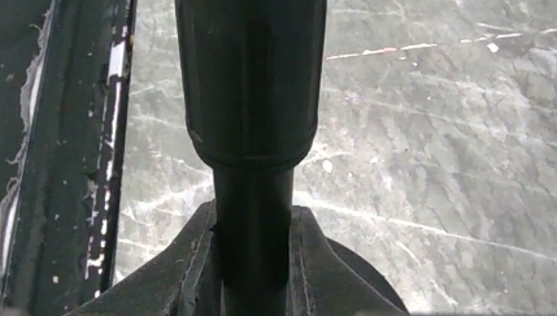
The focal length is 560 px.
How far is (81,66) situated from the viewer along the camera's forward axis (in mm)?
417

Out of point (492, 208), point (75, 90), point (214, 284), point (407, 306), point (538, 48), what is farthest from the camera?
point (75, 90)

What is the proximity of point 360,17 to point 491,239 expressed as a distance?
183 millimetres

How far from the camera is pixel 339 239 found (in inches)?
13.03

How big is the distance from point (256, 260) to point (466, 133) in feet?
0.873

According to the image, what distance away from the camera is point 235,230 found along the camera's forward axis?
0.378 feet

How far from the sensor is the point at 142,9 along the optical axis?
0.439 metres

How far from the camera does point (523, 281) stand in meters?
0.307

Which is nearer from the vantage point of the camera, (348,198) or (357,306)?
(357,306)

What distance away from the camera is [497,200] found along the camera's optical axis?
0.330 meters

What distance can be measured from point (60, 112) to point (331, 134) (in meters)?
0.193

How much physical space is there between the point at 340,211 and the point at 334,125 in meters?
0.060

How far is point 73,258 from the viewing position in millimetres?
346

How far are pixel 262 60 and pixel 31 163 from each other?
33.8cm

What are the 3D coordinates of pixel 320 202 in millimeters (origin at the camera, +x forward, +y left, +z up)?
(344, -25, -27)

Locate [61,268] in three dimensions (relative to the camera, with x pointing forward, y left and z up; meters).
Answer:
(0.344, 0.132, -0.067)

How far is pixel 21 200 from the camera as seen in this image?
1.202ft

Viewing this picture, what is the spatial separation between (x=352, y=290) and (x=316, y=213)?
252 mm

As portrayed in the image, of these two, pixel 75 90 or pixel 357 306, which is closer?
pixel 357 306

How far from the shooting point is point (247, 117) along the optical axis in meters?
0.092

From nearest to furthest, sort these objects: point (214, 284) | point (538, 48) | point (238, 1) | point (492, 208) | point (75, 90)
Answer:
point (238, 1) → point (214, 284) → point (492, 208) → point (538, 48) → point (75, 90)

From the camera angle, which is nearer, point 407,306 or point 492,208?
point 407,306

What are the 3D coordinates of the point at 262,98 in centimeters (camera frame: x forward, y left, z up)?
(9.0, 0.2, 1.0)
